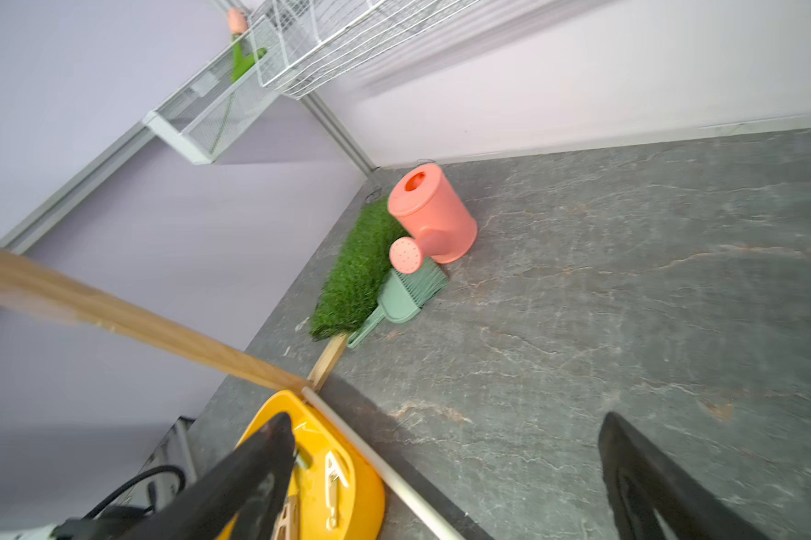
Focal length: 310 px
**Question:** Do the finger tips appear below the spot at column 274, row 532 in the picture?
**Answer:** No.

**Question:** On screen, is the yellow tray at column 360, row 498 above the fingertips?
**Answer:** No.

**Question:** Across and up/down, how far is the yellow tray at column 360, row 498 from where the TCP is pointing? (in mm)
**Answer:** Roughly 82mm to the left and 241mm down.

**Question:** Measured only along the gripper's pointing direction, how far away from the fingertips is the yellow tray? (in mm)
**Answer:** Looks like 106mm.

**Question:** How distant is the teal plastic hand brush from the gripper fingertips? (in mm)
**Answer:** roughly 411mm

